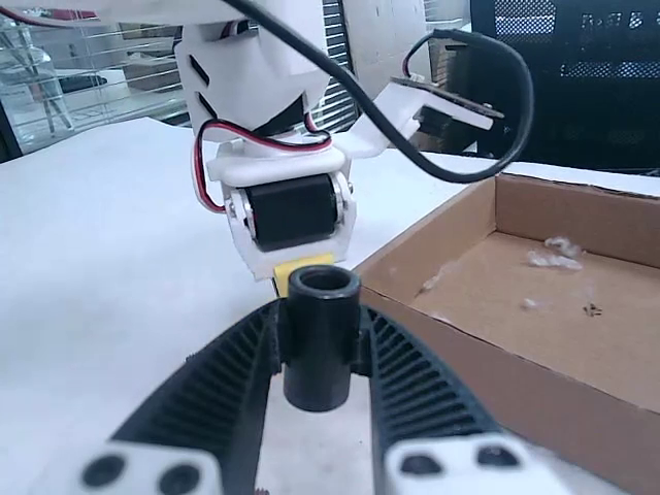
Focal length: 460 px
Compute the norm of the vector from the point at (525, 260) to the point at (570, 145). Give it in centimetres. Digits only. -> 48.4
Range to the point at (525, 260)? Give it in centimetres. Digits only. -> 28.7
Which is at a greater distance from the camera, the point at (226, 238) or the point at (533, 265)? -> point at (226, 238)
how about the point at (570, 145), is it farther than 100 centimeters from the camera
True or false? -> false
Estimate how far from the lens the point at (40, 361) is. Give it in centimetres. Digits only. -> 24.4
